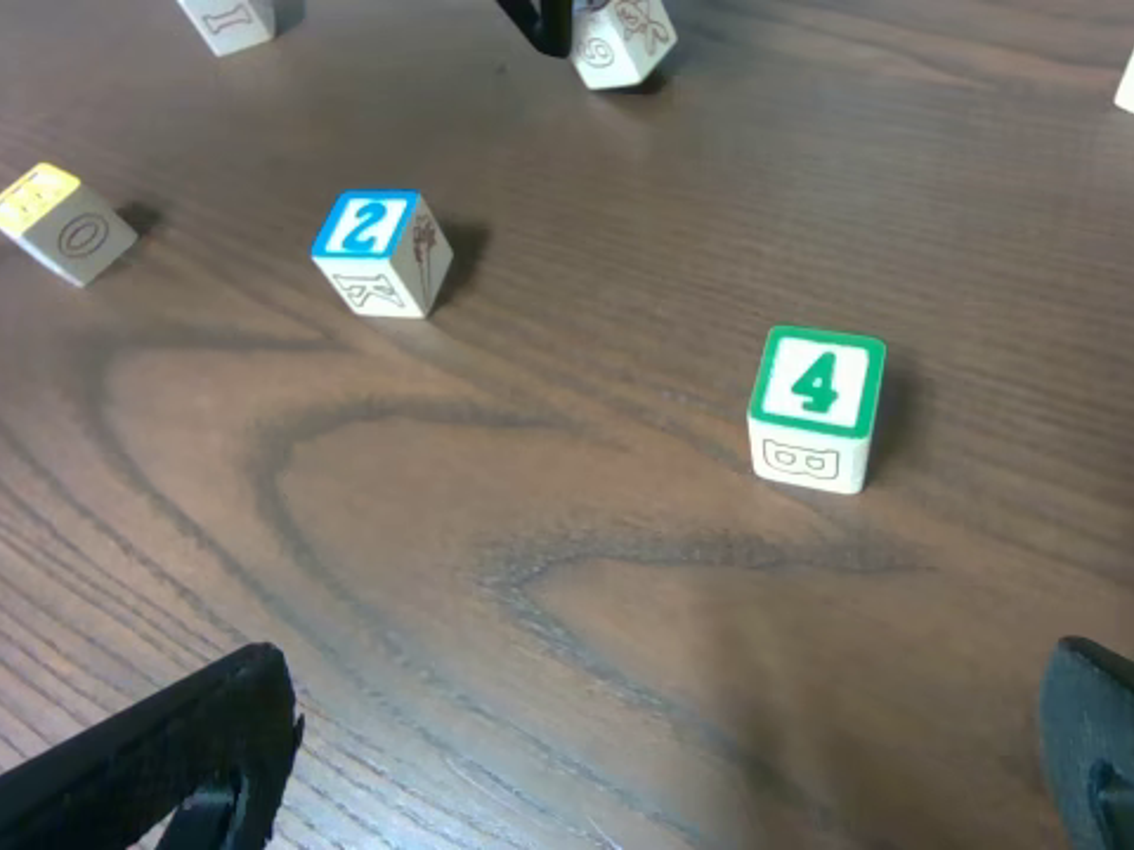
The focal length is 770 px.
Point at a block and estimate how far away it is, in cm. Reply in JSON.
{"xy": [816, 393], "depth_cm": 18.7}
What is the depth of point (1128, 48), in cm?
27.0
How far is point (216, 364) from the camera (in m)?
0.266
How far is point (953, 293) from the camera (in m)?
0.230
